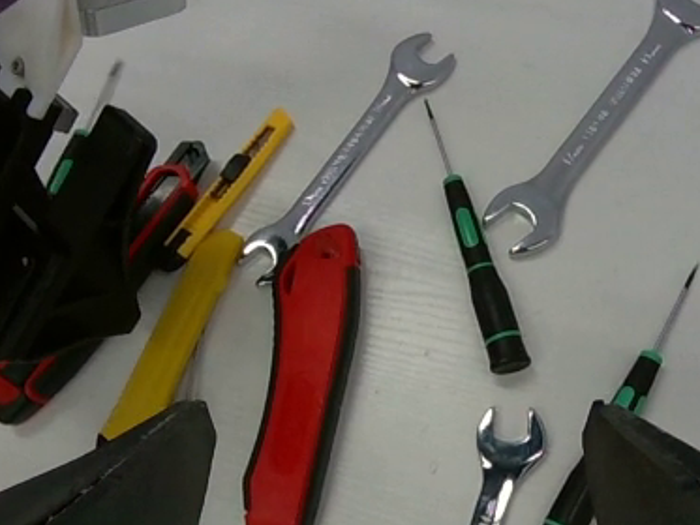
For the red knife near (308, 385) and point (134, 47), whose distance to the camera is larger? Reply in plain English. Of the two, the red knife near (308, 385) and point (134, 47), the farther is point (134, 47).
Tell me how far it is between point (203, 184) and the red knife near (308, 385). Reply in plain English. The real-world distance between point (203, 184) and the red knife near (308, 385) is approximately 13 centimeters.
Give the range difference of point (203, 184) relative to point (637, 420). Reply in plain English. Relative to point (637, 420), point (203, 184) is further back by 26 centimeters.
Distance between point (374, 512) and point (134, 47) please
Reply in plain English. The distance of point (374, 512) from point (134, 47) is about 28 centimeters.
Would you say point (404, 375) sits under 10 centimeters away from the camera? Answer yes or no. no
